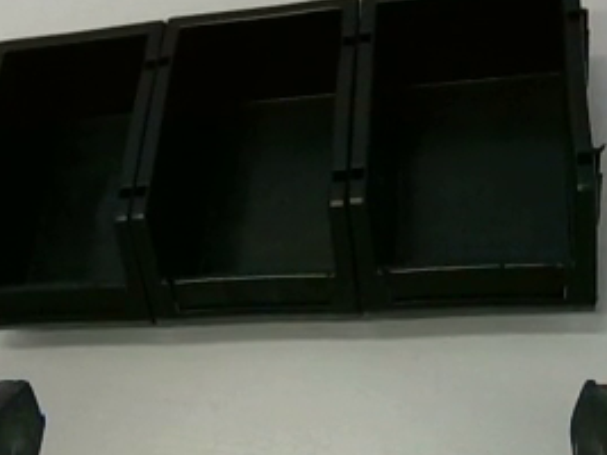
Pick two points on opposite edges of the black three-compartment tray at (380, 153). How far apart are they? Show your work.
Physical size ≈ 18.3 cm
Edge pixels: (264, 9), (276, 314)
Size in pixels = sqrt((276 - 264)^2 + (314 - 9)^2) = 305 px
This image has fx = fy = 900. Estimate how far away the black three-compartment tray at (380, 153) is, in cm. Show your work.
Distance from the camera = focal length * physical size / size in pixels = 900 * 18.3 / 305 = 54.0 cm
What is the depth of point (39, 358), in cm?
55.6
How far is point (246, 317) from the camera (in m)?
0.53
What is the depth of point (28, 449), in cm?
14.5
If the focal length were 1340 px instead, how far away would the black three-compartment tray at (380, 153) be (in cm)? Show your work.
Distance from the camera = focal length * physical size / size in pixels = 1340 * 18.3 / 305 = 80.4 cm
